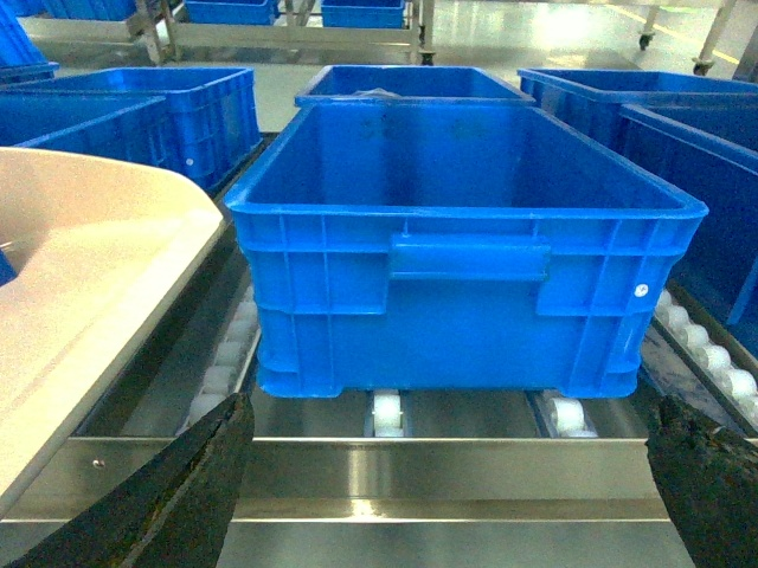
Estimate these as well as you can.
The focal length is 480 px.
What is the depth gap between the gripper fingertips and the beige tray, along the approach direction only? Approx. 0.180 m
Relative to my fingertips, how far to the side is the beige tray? Left: 0.180 m
